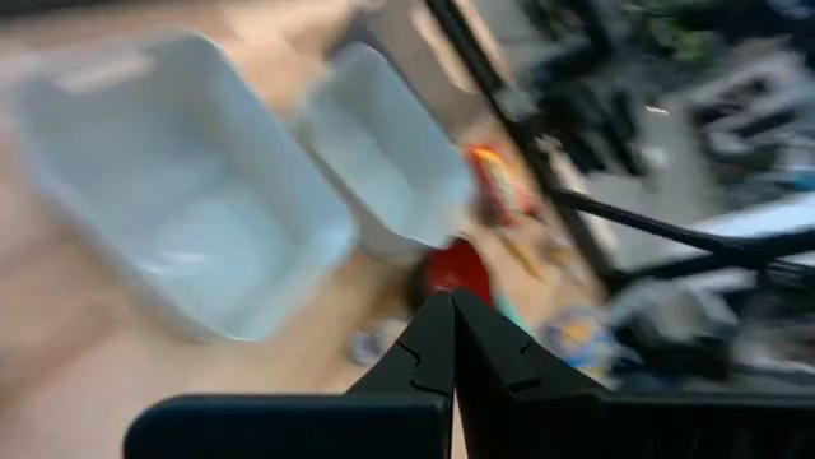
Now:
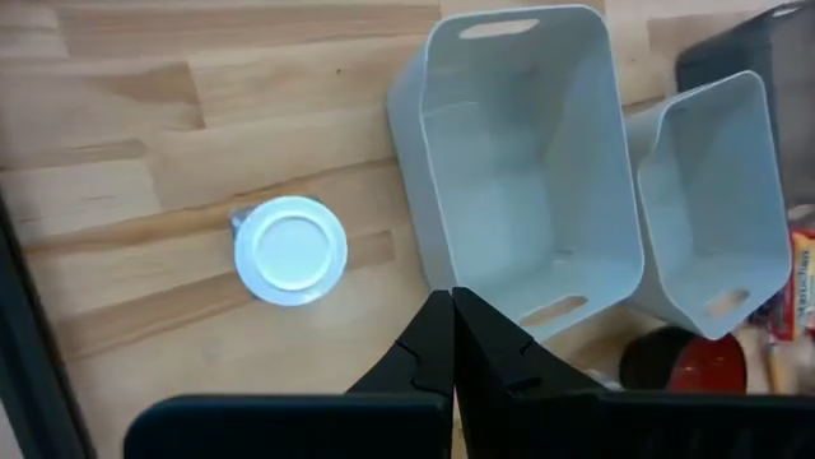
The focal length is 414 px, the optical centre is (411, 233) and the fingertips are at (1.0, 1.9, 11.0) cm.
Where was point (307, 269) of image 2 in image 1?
out of view
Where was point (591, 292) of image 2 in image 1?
[320, 261]
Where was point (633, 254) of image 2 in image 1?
[335, 211]
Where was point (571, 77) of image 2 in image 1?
[212, 95]
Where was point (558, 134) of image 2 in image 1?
[236, 149]
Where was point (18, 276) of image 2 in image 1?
out of view
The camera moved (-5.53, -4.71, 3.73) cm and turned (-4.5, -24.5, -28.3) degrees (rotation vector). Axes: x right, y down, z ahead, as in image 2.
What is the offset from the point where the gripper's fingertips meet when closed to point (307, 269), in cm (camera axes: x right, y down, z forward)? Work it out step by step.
Match in image 1: out of view, so can't triangulate
Estimated depth ~ 16.5 cm
Right of the camera = (x - centre x) * depth / focal length = (307 - 411) * 16.5 / 414 = -4.1 cm
Down from the camera = (y - centre y) * depth / focal length = (269 - 233) * 16.5 / 414 = 1.4 cm
Offset = (right, down, depth) - fingertips = (-4.1, 1.4, 16.5) - (1.0, 1.9, 11.0) = (-5.1, -0.5, 5.5) cm
Is that point where the fingertips would close? no
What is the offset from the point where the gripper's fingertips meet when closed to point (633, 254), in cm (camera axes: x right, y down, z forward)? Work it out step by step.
Match in image 1: (335, 211)
Lens distortion: small
Corrected for the turn = (335, 211) rotated by (4.5, 24.5, 28.3) degrees = (537, 188)
Disparity in x = 537 - 633 = -96 px
Pixels from centre = 537 - 411 = 126 px
Depth = (focal length * move right - pixels from centre * move ahead) / disparity = (414 * (-5.53) - 126 * 3.73) / (-96) = (-2289.42 - 469.98) / (-96) = -2759.4 / (-96) = 28.7 cm
Right of the camera ~ 15.5 cm
Down from the camera ~ 1.5 cm
Offset = (right, down, depth) - fingertips = (15.5, 1.5, 28.7) - (1.0, 1.9, 11.0) = (14.5, -0.4, 17.7) cm
Is that point where the fingertips would close? no
